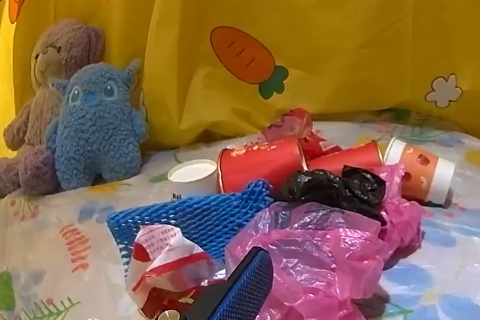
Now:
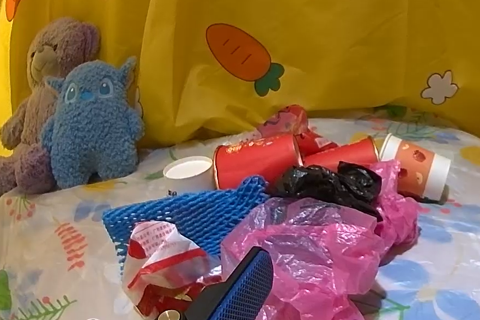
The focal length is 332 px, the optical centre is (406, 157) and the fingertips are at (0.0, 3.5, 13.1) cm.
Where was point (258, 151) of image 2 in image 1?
[263, 155]
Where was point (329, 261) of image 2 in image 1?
[333, 266]
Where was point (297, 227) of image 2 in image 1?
[301, 232]
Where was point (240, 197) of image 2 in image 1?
[244, 201]
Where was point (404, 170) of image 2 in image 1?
[408, 174]
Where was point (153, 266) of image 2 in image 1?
[158, 269]
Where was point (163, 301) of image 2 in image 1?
[167, 303]
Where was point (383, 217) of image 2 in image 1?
[387, 222]
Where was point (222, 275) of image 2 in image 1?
[225, 277]
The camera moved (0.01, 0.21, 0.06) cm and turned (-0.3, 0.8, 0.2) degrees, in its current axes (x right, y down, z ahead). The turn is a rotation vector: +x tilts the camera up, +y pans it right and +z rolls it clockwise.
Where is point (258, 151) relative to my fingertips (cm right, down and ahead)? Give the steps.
In image 1: (263, 155)
Lens distortion: too large to triangulate
Depth by eye ~ 28.8 cm
Right of the camera ~ -13.8 cm
Down from the camera ~ -0.5 cm
From the fingertips = (right, down, depth) - fingertips = (-13.8, -0.5, 28.8) - (0.0, 3.5, 13.1) = (-13.8, -4.0, 15.7) cm
Would closing now pinch that exact spot? no
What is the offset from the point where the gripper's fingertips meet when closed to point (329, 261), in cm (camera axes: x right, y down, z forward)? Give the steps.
In image 1: (333, 266)
Lens distortion: small
Without the rotation = (333, 266) rotated by (0.3, -0.8, -0.2) degrees = (329, 265)
Shift in y = 265 - 261 = 4 px, too small to triangulate
Depth by eye ~ 19.5 cm
Right of the camera ~ -4.8 cm
Down from the camera ~ 6.5 cm
From the fingertips = (right, down, depth) - fingertips = (-4.8, 6.5, 19.5) - (0.0, 3.5, 13.1) = (-4.8, 3.0, 6.4) cm
Would closing now pinch that exact spot? no
